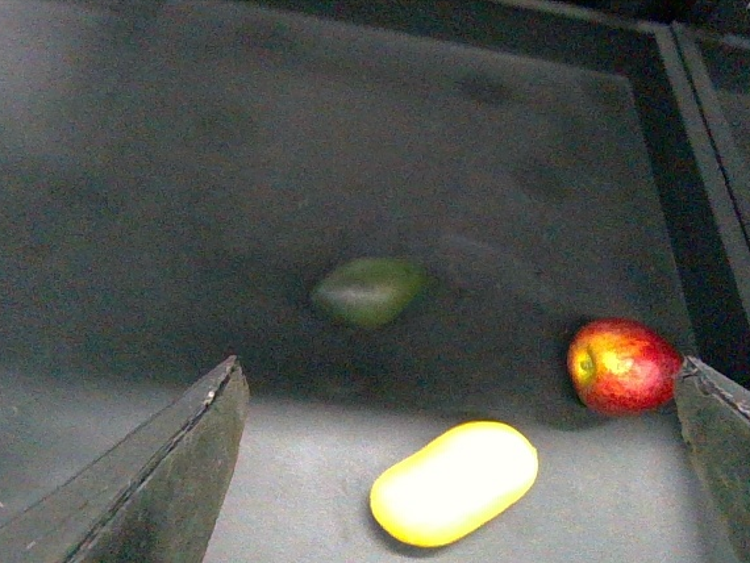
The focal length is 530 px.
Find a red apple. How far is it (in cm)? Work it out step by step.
Pixel: (623, 367)
Endpoints: (625, 318), (625, 415)
Apparent span = 415 - 318 = 97 px
Real span ~ 7.4 cm
Distance from the camera = focal length * real span / apparent span = 530 * 7.4 / 97 = 40.4 cm
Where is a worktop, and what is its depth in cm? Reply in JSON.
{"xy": [183, 129], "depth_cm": 52.0}
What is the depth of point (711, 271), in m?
0.480
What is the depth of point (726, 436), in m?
0.085
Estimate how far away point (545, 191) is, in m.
0.549
